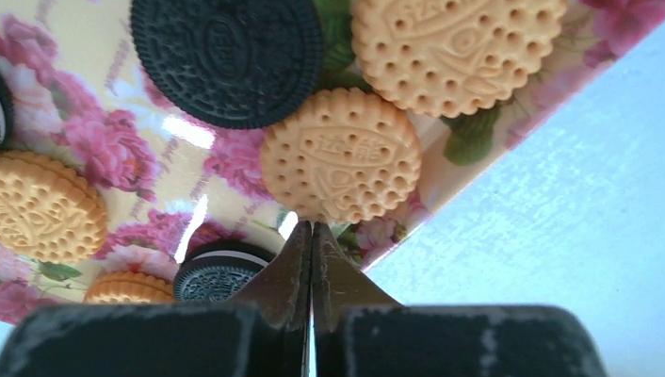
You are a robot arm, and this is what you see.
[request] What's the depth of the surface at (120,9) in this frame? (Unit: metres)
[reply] approx. 0.101 m
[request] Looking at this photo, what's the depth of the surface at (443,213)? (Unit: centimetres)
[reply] approx. 15.1 cm
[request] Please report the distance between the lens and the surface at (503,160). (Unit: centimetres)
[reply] approx. 13.5 cm
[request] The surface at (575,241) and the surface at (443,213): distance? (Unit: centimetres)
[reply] approx. 5.4 cm
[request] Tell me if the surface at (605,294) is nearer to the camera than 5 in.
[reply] nope
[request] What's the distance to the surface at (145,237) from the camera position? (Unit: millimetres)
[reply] approx. 157 mm
